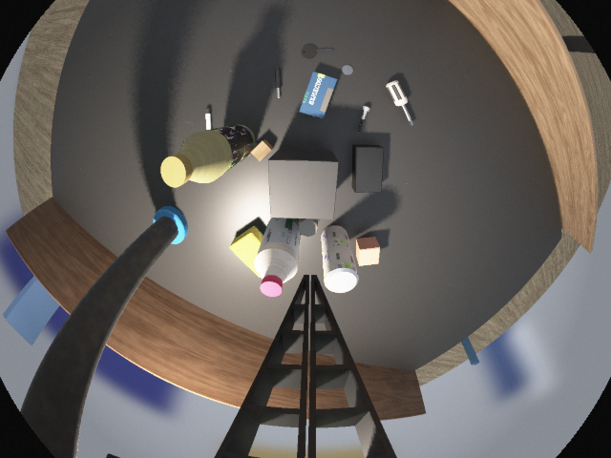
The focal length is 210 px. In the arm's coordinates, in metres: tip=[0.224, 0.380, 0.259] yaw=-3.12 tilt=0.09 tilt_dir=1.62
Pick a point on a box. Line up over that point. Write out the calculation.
Box: pixel (303, 184)
Going straight down, the gripper lands at: (310, 176)
Error right in the picture ≈ -0.010 m
Error up in the picture ≈ -0.012 m
Picture right, in the arm's axes = (cos(yaw), sin(yaw)) = (cos(-3.12), sin(-3.12)) = (-1.000, -0.022)
Picture up, in the arm's axes = (-sin(yaw), cos(yaw)) = (0.022, -1.000)
Move = error right × picture right + error up × picture up = -0.010 × (-1.000, -0.022) + (-0.012) × (0.022, -1.000) = (0.010, 0.012) m
Target = tip + move = (0.224, 0.380) + (0.010, 0.012) = (0.234, 0.392) m
Distance to move = √(0.010² + 0.012²) = 0.016 m
Lined up before moving (within 0.02 m)? 0.016 < 0.02, so yes
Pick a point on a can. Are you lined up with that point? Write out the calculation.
Can: pixel (338, 260)
Going straight down, the gripper lands at: (310, 176)
Error right in the picture ≈ 0.042 m
Error up in the picture ≈ -0.122 m
Picture right, in the arm's axes = (cos(yaw), sin(yaw)) = (cos(-3.12), sin(-3.12)) = (-1.000, -0.022)
Picture up, in the arm's axes = (-sin(yaw), cos(yaw)) = (0.022, -1.000)
Move = error right × picture right + error up × picture up = 0.042 × (-1.000, -0.022) + (-0.122) × (0.022, -1.000) = (-0.045, 0.121) m
Target = tip + move = (0.224, 0.380) + (-0.045, 0.121) = (0.179, 0.501) m
Distance to move = √((-0.045)² + 0.121²) = 0.129 m
Lined up (within 0.02 m)? 0.129 ≥ 0.02, so no
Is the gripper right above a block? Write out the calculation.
Block: pixel (262, 150)
Going straight down, the gripper lands at: (310, 176)
Error right in the picture ≈ -0.078 m
Error up in the picture ≈ 0.026 m
Picture right, in the arm's axes = (cos(yaw), sin(yaw)) = (cos(-3.12), sin(-3.12)) = (-1.000, -0.022)
Picture up, in the arm's axes = (-sin(yaw), cos(yaw)) = (0.022, -1.000)
Move = error right × picture right + error up × picture up = -0.078 × (-1.000, -0.022) + 0.026 × (0.022, -1.000) = (0.079, -0.024) m
Target = tip + move = (0.224, 0.380) + (0.079, -0.024) = (0.303, 0.356) m
Distance to move = √(0.079² + (-0.024)²) = 0.083 m
Lined up (within 0.02 m)? 0.083 ≥ 0.02, so no
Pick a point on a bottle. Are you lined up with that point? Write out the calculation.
Bottle: pixel (208, 155)
Going straight down, the gripper lands at: (310, 176)
Error right in the picture ≈ -0.105 m
Error up in the picture ≈ 0.045 m
Picture right, in the arm's axes = (cos(yaw), sin(yaw)) = (cos(-3.12), sin(-3.12)) = (-1.000, -0.022)
Picture up, in the arm's axes = (-sin(yaw), cos(yaw)) = (0.022, -1.000)
Move = error right × picture right + error up × picture up = -0.105 × (-1.000, -0.022) + 0.045 × (0.022, -1.000) = (0.106, -0.043) m
Target = tip + move = (0.224, 0.380) + (0.106, -0.043) = (0.330, 0.337) m
Distance to move = √(0.106² + (-0.043)²) = 0.114 m
Lined up (within 0.02 m)? 0.114 ≥ 0.02, so no
